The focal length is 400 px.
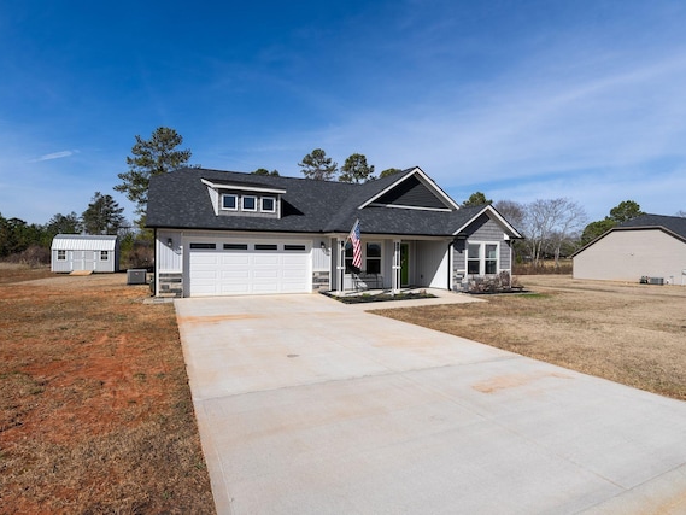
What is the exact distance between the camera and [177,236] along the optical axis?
15.3 meters

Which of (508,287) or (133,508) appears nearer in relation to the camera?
(133,508)

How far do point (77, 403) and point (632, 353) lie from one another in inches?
375

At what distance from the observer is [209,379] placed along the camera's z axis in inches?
235

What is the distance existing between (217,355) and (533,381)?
539 centimetres

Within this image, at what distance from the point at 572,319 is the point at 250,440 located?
11.3 m

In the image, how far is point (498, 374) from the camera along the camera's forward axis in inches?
249

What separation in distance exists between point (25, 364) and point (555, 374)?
8748 millimetres

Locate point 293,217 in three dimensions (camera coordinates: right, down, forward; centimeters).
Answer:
(-223, -180, 1789)

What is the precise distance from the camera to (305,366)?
6713 millimetres

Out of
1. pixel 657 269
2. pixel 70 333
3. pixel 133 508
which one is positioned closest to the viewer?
pixel 133 508

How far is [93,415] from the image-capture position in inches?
184

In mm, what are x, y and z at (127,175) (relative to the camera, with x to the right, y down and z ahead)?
(-20048, -7629, 36813)

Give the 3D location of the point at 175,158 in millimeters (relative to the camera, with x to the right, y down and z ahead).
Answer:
(-15963, -9432, 37743)

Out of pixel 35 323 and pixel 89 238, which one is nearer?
pixel 35 323

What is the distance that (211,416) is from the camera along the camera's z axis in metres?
4.64

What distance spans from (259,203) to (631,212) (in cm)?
5559

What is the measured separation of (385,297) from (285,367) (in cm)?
943

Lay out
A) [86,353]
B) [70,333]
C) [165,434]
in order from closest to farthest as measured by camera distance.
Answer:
[165,434], [86,353], [70,333]

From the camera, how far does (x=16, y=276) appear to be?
27743mm

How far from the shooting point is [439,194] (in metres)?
21.0

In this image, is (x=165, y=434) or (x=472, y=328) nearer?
(x=165, y=434)

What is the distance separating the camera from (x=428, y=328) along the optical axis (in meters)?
10.1
